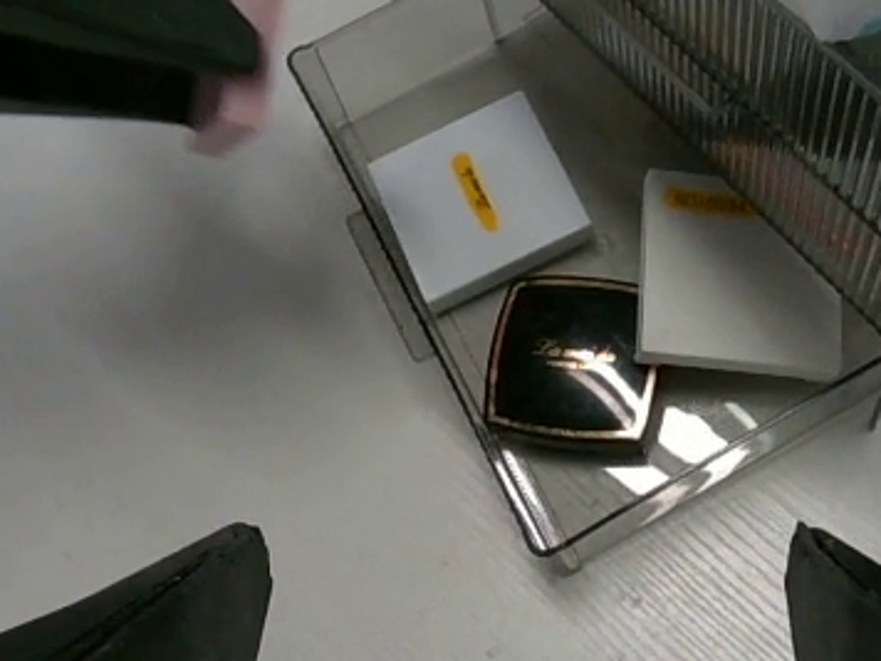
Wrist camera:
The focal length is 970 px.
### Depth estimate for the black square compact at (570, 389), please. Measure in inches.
About 14.4 in

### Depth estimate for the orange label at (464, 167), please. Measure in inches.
About 16.1 in

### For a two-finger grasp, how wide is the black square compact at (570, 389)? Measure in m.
About 0.063 m

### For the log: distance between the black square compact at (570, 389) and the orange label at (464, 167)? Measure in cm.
About 11.6 cm

